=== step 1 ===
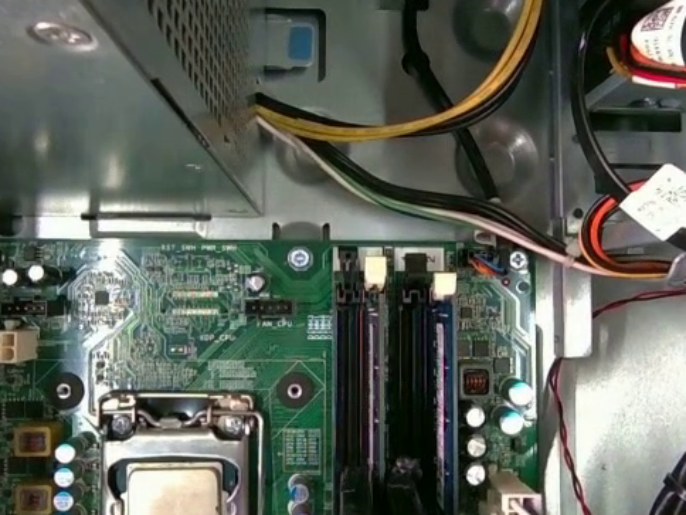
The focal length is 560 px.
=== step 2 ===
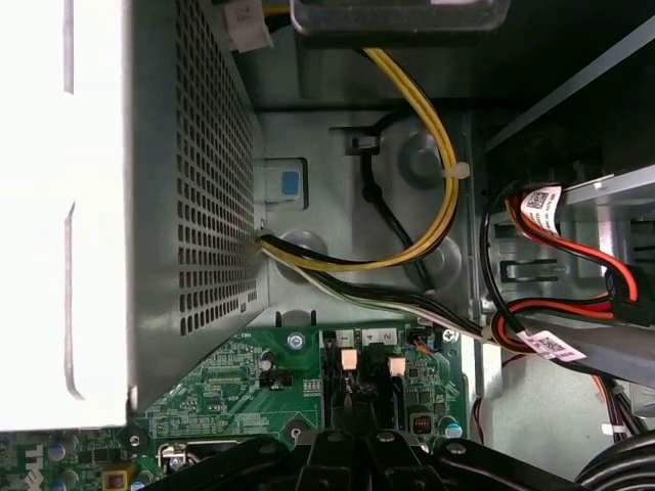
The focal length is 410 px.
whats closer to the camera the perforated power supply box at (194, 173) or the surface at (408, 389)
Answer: the perforated power supply box at (194, 173)
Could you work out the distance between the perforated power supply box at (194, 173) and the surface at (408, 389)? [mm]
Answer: 152 mm
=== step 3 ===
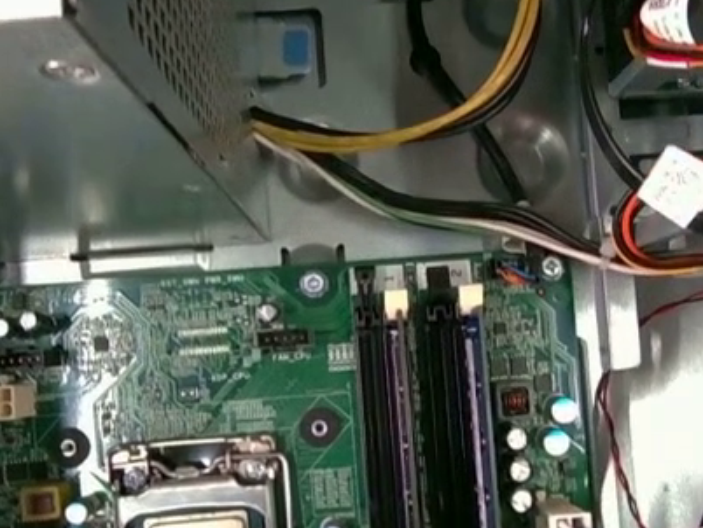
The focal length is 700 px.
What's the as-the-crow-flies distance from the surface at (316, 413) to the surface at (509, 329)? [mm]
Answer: 64 mm
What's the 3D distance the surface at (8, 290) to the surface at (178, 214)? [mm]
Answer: 76 mm
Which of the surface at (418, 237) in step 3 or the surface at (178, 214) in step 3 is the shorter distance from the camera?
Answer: the surface at (178, 214) in step 3
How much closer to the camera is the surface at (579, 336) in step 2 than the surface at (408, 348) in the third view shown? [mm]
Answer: 80 mm
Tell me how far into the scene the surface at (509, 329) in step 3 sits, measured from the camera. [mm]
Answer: 210 mm
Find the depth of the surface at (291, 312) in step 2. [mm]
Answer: 202 mm
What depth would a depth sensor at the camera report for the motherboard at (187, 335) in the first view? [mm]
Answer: 184 mm
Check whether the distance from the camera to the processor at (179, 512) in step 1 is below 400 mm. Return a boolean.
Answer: true
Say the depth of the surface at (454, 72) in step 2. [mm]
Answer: 166 mm
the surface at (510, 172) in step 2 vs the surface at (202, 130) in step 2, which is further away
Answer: the surface at (510, 172) in step 2
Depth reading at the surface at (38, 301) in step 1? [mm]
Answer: 176 mm
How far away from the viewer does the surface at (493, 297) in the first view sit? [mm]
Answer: 189 mm
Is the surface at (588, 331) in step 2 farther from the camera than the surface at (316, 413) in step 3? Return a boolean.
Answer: false
